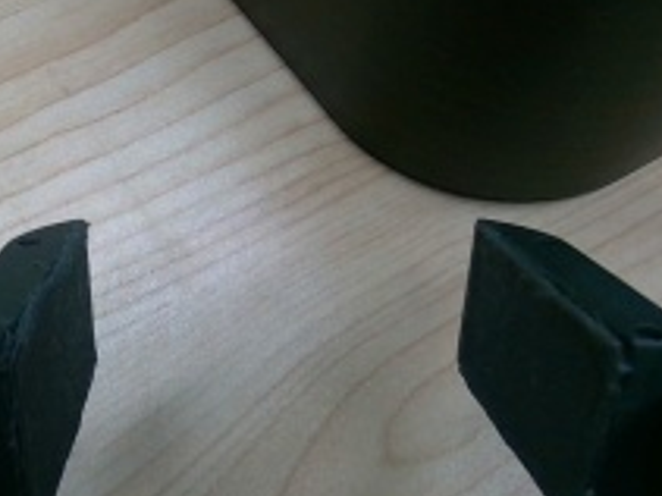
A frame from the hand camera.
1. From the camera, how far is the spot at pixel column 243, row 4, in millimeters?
159 mm
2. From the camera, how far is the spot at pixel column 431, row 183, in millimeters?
140 mm
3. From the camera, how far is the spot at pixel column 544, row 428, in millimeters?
85 mm
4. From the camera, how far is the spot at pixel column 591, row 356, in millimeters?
76 mm
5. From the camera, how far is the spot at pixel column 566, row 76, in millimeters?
111 mm
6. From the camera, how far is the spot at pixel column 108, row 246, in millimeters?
127 mm
